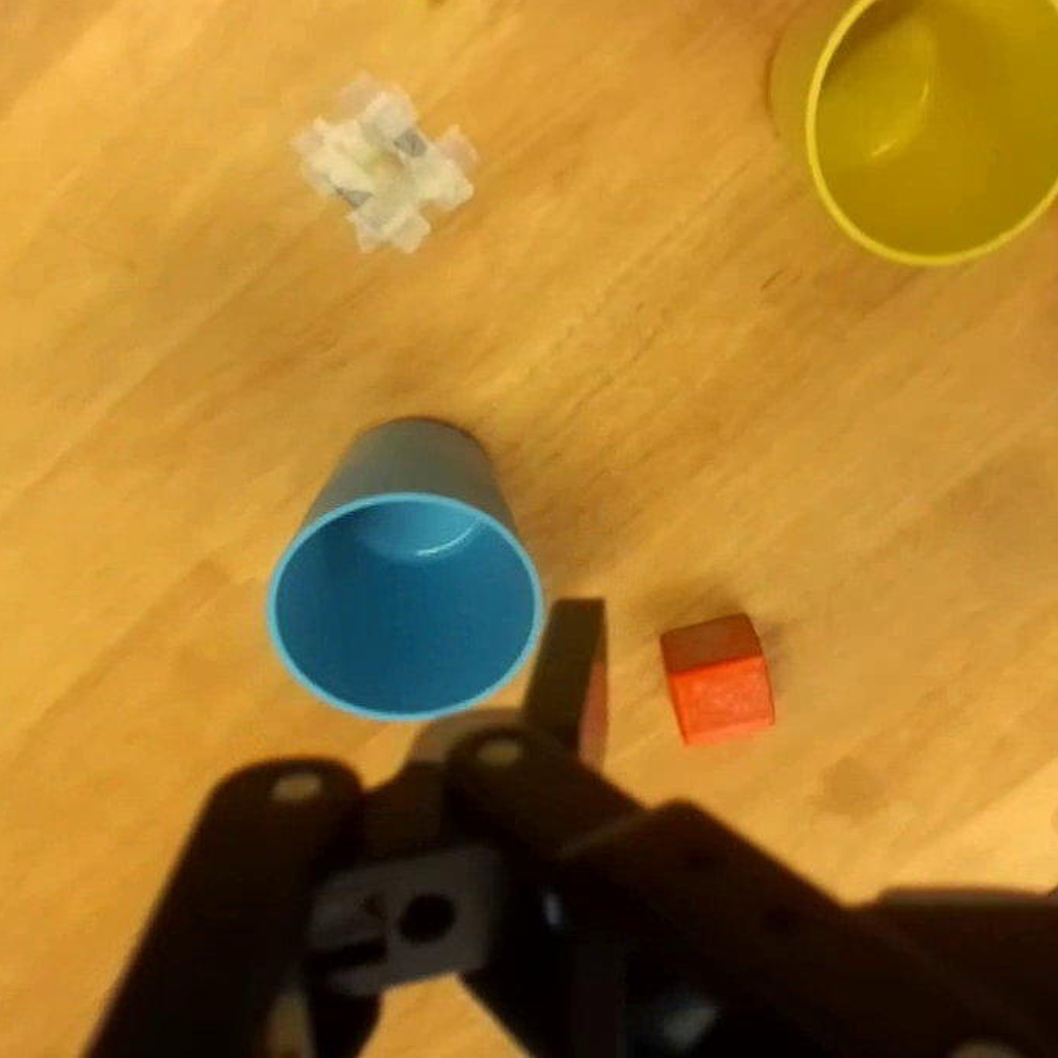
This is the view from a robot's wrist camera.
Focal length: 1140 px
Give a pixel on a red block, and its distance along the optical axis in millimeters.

(719, 684), 431 millimetres

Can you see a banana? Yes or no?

No

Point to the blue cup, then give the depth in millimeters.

(404, 610), 386 millimetres

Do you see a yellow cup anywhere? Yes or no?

Yes

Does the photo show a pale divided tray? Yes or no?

No

